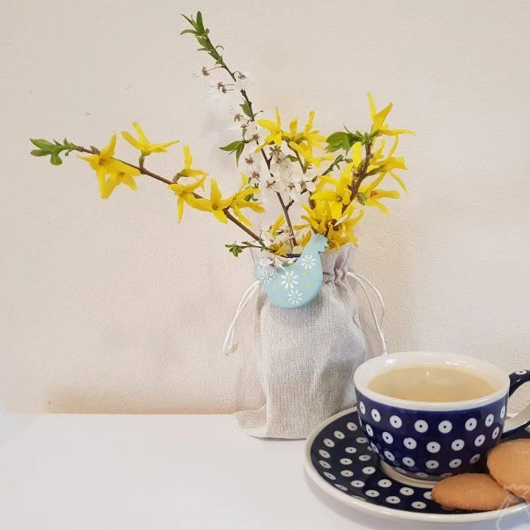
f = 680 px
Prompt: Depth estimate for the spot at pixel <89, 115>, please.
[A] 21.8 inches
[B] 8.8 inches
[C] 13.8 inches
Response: [A] 21.8 inches

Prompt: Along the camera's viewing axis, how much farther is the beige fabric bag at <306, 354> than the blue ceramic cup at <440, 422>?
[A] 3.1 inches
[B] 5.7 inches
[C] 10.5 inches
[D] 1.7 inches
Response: [A] 3.1 inches

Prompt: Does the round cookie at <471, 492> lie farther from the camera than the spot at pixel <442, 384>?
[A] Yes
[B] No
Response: [B] No

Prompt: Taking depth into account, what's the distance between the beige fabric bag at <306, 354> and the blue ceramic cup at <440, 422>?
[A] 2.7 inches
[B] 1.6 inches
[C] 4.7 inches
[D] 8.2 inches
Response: [C] 4.7 inches

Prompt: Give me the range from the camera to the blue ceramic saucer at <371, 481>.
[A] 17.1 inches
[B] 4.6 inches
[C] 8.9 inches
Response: [A] 17.1 inches

